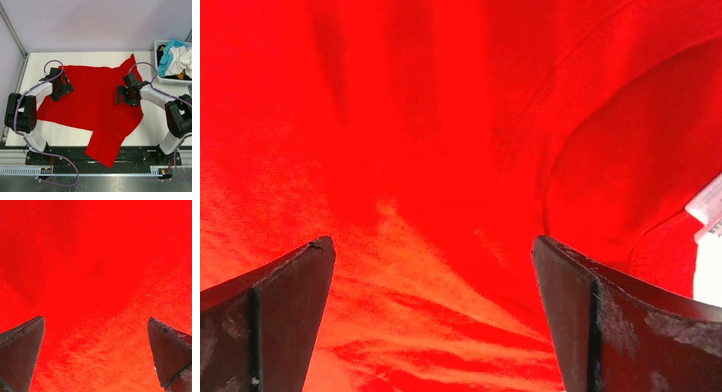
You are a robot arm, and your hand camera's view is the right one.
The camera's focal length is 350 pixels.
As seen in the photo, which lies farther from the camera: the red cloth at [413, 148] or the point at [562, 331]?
red cloth at [413, 148]
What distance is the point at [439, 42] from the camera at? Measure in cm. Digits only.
13.7
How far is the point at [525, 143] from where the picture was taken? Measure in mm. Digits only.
152
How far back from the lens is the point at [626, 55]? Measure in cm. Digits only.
13.0
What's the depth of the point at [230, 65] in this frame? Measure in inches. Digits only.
6.1
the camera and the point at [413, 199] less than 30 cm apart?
yes
